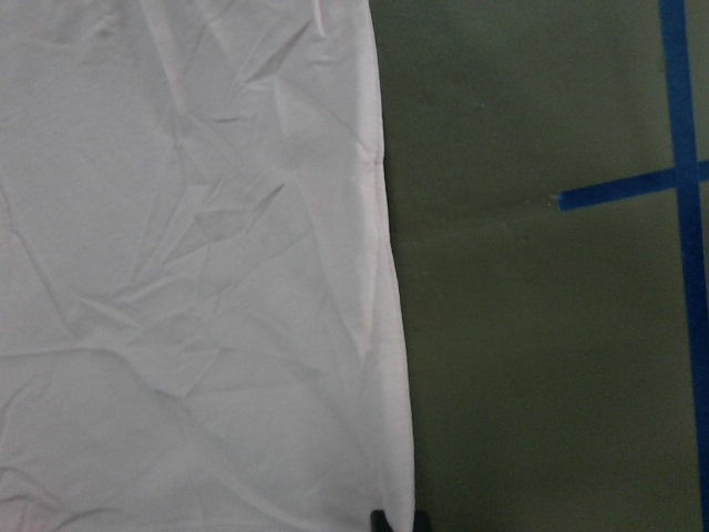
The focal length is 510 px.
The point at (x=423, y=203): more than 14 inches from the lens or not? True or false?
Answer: false
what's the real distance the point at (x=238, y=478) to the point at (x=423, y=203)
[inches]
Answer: Estimated: 7.0 inches.
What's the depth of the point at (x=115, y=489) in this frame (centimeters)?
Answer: 29.9 centimeters or so.
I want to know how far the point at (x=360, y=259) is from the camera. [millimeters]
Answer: The depth is 258 millimeters.
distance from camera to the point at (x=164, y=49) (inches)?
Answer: 10.3 inches, roughly.
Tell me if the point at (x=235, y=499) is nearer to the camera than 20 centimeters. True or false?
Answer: false
